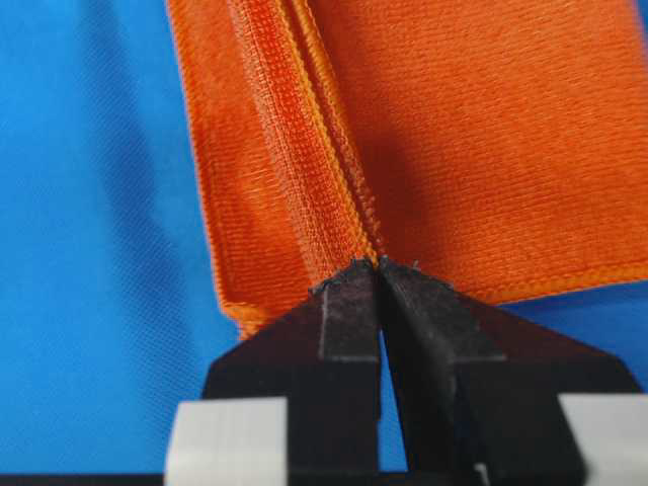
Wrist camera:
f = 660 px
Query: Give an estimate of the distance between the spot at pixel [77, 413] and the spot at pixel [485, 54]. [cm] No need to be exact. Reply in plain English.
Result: Taking depth into account, the spot at pixel [77, 413] and the spot at pixel [485, 54] are 17 cm apart.
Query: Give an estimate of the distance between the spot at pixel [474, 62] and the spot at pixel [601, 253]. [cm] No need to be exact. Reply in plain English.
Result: Taking depth into account, the spot at pixel [474, 62] and the spot at pixel [601, 253] are 7 cm apart.
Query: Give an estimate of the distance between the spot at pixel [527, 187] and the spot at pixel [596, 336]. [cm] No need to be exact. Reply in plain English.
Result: Taking depth into account, the spot at pixel [527, 187] and the spot at pixel [596, 336] are 5 cm apart.
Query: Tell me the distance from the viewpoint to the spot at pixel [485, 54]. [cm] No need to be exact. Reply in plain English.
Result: The z-distance from the camera to the spot at pixel [485, 54] is 20 cm.
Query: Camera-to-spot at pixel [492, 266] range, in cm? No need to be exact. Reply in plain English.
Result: The range from the camera to the spot at pixel [492, 266] is 19 cm.
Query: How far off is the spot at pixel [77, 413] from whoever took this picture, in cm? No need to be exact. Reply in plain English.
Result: The picture puts the spot at pixel [77, 413] at a depth of 21 cm.
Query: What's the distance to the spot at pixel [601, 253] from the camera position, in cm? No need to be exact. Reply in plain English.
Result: Looking through the camera, the spot at pixel [601, 253] is about 18 cm away.
